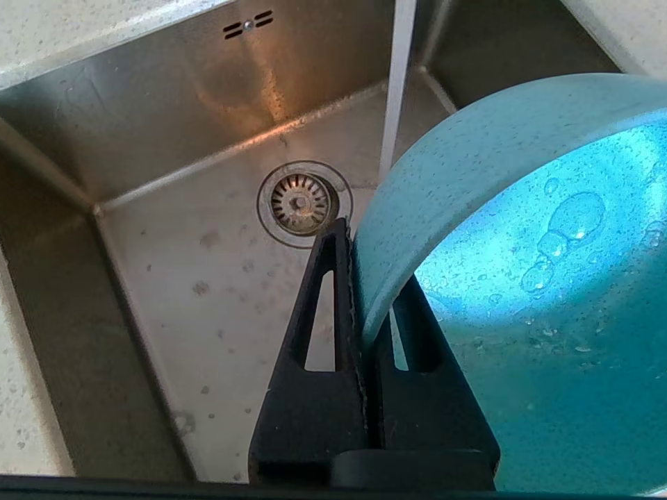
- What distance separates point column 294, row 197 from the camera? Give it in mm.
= 583
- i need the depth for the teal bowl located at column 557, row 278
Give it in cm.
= 16
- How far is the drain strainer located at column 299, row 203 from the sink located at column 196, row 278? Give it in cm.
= 16
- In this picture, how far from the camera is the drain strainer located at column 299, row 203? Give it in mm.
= 581
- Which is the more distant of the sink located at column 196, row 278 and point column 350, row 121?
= point column 350, row 121
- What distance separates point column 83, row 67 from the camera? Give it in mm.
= 380
